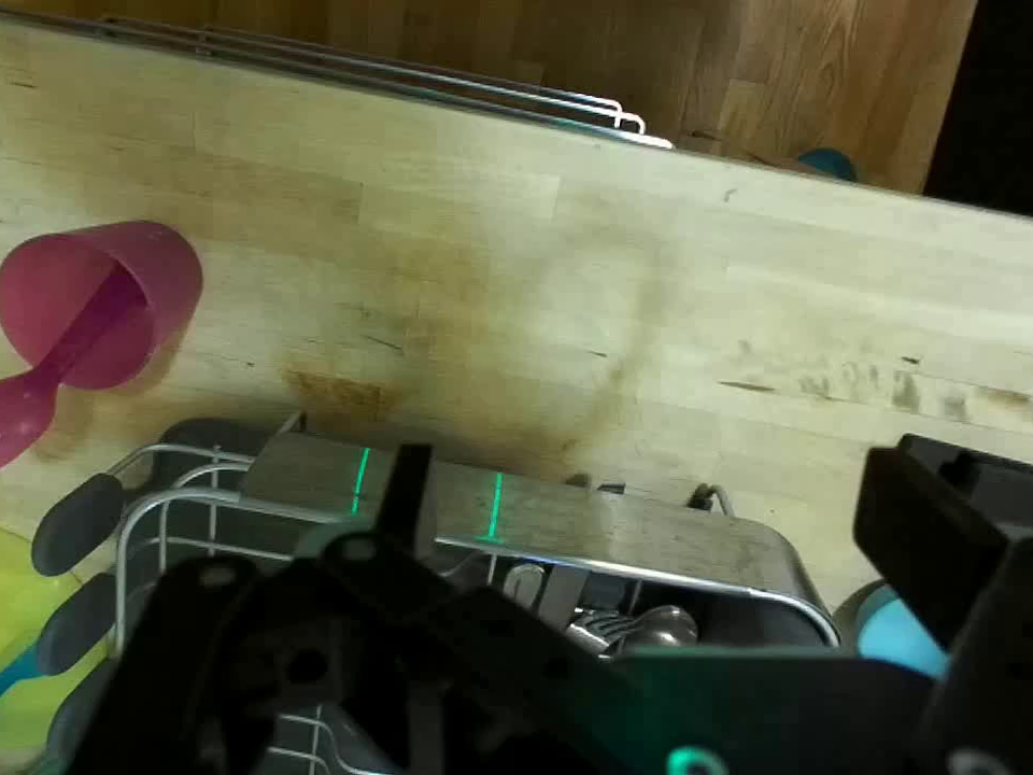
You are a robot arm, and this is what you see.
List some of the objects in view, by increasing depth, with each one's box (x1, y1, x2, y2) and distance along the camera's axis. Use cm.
black plastic part: [31, 473, 125, 576]; 38.0 cm
black plastic part: [36, 573, 115, 676]; 40.4 cm
metal spoon: [619, 605, 698, 653]; 43.6 cm
metal dish rack: [105, 413, 838, 775]; 44.7 cm
teal object: [797, 147, 858, 182]; 124.3 cm

